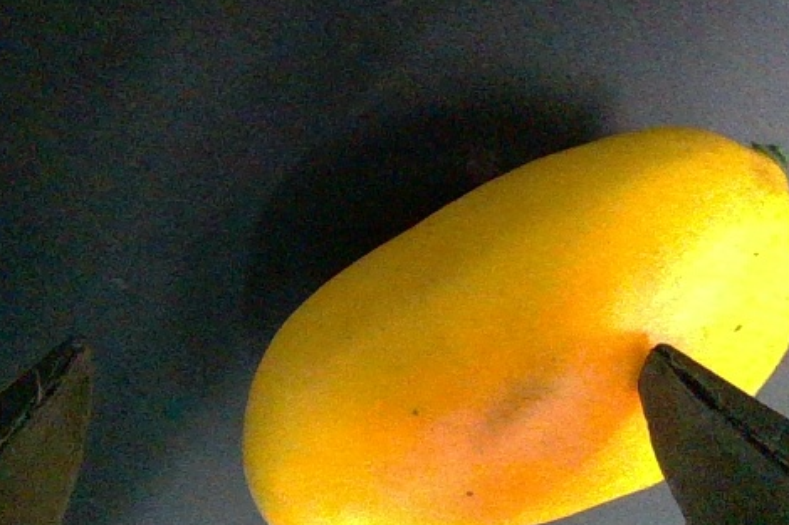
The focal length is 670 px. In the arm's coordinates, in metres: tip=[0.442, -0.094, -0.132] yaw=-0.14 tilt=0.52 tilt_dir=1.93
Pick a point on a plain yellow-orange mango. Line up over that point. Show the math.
Plain yellow-orange mango: pixel (442, 401)
Going straight down, the gripper lands at: (367, 359)
Error right in the image: about 0.012 m
Error up in the image: about -0.004 m
Image right, in the arm's axes = (cos(yaw), sin(yaw)) = (cos(-0.14), sin(-0.14)) = (0.990, -0.140)
Image up, in the arm's axes = (-sin(yaw), cos(yaw)) = (0.140, 0.990)
Move = error right * image right + error up * image up = 0.012 * (0.990, -0.140) + (-0.004) * (0.140, 0.990) = (0.011, -0.006) m
New position = tip + move = (0.442, -0.094) + (0.011, -0.006) = (0.453, -0.100) m
Distance to move = sqrt(0.011^2 + (-0.006)^2) = 0.013 m
Lined up already (within 0.02 m)? 0.013 < 0.02, so yes
